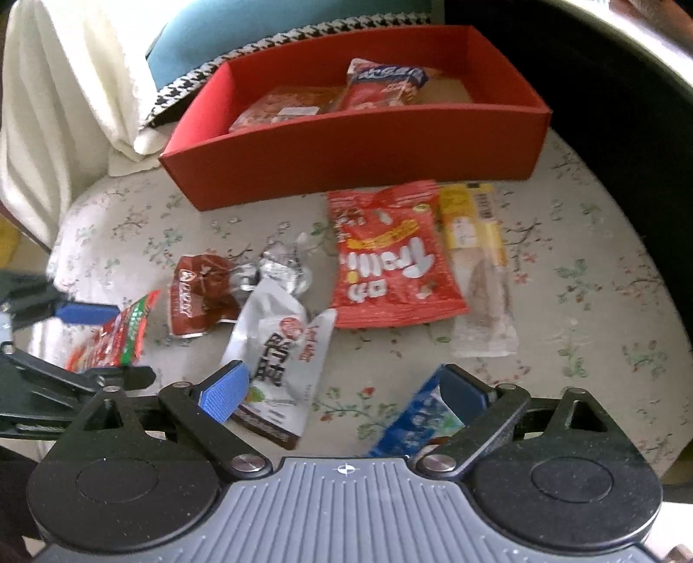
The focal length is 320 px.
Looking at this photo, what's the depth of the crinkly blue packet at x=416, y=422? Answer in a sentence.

The camera is 15.5 centimeters from the crinkly blue packet at x=416, y=422.

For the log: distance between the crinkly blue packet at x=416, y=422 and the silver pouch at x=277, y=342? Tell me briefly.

roughly 8.7 centimeters

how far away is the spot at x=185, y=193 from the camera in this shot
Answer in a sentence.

The spot at x=185, y=193 sits about 23.4 centimeters away.

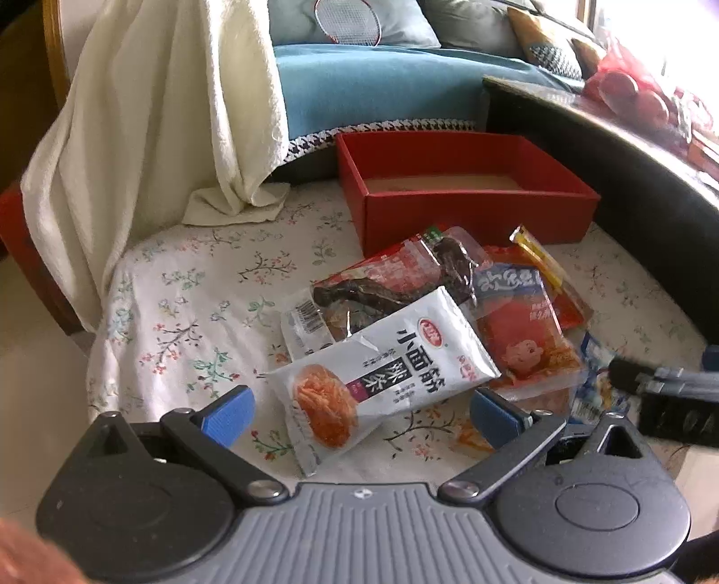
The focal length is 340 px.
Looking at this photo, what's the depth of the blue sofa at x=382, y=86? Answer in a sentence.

The camera is 37.8 centimeters from the blue sofa at x=382, y=86.

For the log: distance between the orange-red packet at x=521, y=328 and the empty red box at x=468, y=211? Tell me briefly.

roughly 13.2 centimeters

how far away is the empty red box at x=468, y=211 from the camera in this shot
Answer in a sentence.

The empty red box at x=468, y=211 sits about 29.7 centimeters away.

